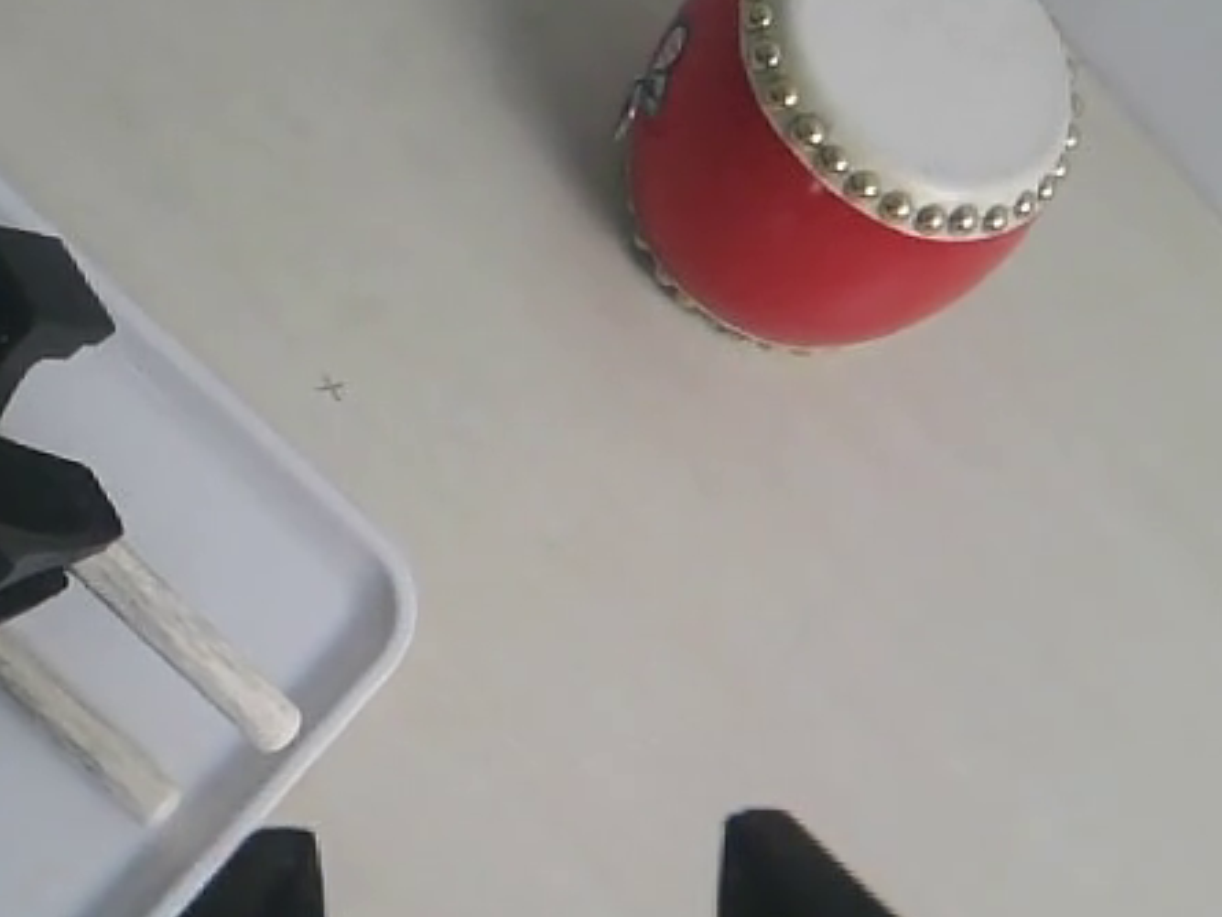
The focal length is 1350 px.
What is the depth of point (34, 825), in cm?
37.2
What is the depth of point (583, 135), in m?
0.502
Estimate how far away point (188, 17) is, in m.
0.461
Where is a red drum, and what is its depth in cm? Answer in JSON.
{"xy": [847, 124], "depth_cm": 40.4}
